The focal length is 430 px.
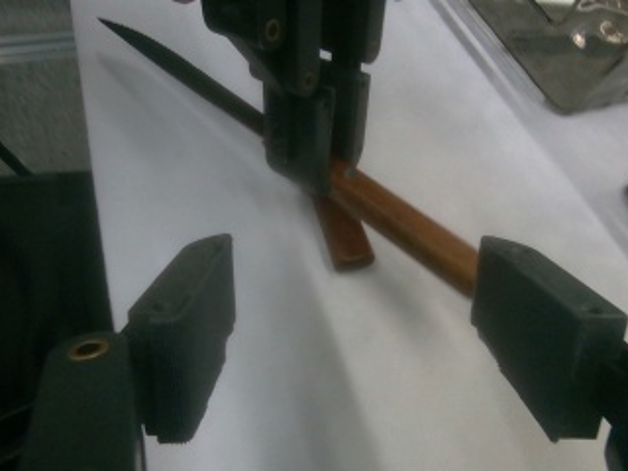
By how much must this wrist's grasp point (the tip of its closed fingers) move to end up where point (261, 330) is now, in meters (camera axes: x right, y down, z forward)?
(-0.028, 0.027, 0.041)

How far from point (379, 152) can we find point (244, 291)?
0.313 feet

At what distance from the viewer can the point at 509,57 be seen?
10.23 inches

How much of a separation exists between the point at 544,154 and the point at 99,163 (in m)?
0.22

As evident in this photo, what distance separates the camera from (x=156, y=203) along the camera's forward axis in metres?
0.17

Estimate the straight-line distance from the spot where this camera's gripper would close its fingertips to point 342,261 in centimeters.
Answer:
5.1

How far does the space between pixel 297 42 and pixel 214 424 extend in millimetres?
117

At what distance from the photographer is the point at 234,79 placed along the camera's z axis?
0.21 m

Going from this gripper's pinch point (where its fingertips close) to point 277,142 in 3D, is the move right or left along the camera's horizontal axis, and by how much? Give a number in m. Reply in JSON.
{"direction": "left", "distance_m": 0.022}

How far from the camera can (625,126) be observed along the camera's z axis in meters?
0.24

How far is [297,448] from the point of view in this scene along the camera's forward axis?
0.445 feet

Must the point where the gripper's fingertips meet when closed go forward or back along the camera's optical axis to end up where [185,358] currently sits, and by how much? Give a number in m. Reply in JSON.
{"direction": "back", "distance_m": 0.043}

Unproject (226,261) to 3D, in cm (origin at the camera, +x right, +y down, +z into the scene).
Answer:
(-1.9, 0.6, 9.5)

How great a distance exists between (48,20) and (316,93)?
4.170ft

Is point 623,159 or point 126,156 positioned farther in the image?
point 623,159

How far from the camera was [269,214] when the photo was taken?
0.583 ft

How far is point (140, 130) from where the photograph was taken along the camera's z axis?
0.19 m

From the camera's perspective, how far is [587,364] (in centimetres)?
6.7

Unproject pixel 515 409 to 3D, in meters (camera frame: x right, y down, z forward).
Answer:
(0.073, 0.063, 0.153)

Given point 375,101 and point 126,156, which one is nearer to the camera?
point 126,156

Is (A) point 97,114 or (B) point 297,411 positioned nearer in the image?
(B) point 297,411

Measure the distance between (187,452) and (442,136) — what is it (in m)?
0.18

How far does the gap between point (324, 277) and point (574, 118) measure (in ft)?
0.60

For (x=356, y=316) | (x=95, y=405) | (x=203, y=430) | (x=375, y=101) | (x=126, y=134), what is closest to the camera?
(x=95, y=405)

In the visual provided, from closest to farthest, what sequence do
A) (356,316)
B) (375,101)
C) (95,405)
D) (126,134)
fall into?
(95,405), (356,316), (126,134), (375,101)

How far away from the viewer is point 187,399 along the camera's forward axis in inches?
2.78

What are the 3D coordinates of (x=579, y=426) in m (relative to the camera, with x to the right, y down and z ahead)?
(0.044, 0.032, 0.071)
